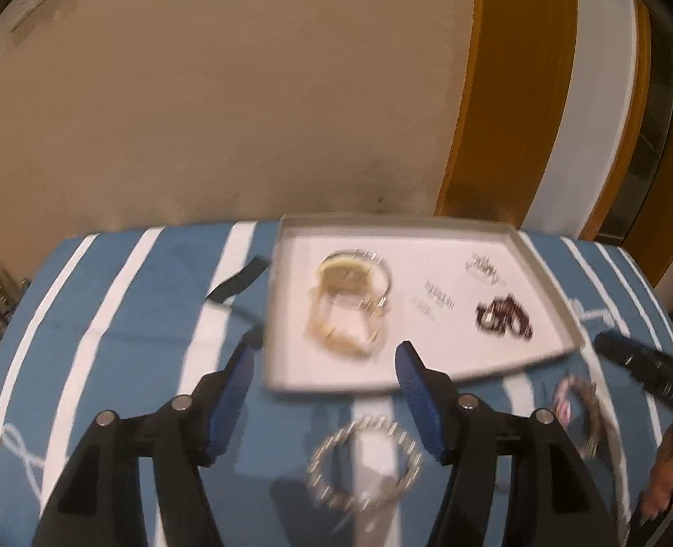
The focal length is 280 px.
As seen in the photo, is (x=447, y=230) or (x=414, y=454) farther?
(x=447, y=230)

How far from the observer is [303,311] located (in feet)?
0.79

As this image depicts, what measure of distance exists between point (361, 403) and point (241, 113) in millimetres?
318

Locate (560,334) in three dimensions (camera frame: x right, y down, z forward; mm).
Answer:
(245, 64, 226)

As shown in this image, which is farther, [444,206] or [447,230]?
[444,206]

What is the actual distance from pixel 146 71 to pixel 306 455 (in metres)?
0.42

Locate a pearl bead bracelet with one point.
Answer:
(363, 460)

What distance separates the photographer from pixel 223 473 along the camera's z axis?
13.8 centimetres

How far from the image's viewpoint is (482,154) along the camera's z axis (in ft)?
0.99

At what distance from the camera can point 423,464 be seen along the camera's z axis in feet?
0.50

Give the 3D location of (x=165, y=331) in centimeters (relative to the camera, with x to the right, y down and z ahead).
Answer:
(-15.2, 5.1, 21.2)

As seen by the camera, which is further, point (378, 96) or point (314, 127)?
point (314, 127)

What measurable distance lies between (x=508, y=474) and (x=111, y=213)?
23.07 inches

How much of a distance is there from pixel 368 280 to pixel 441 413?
0.538ft

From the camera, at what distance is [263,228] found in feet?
1.06

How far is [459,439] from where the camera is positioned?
0.202 feet

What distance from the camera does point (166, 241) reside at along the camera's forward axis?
0.30 meters

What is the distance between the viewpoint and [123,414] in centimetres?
15.0
